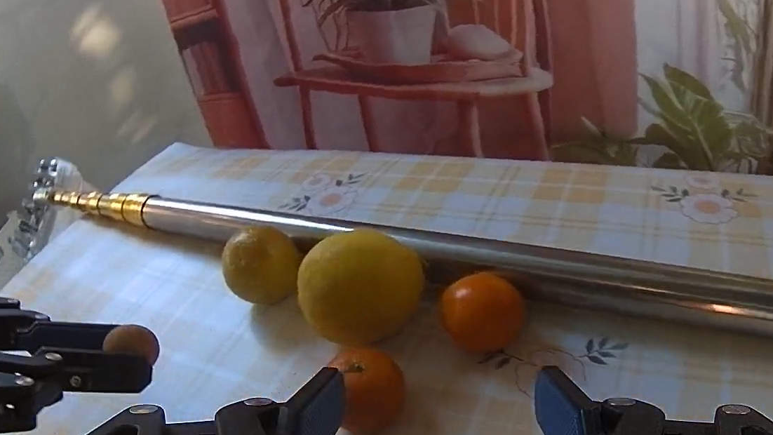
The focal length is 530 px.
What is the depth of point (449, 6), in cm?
62.0
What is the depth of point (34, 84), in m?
0.985
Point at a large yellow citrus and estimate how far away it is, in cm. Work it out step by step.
Pixel: (359, 281)
Opposite edges: (298, 288), (422, 288)
Span in pixels = 422 - 298 = 124 px
Physical span ≈ 6.0 cm
Depth = focal length · physical span / span in pixels = 530 · 6.0 / 124 = 25.6 cm
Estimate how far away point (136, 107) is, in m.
1.128
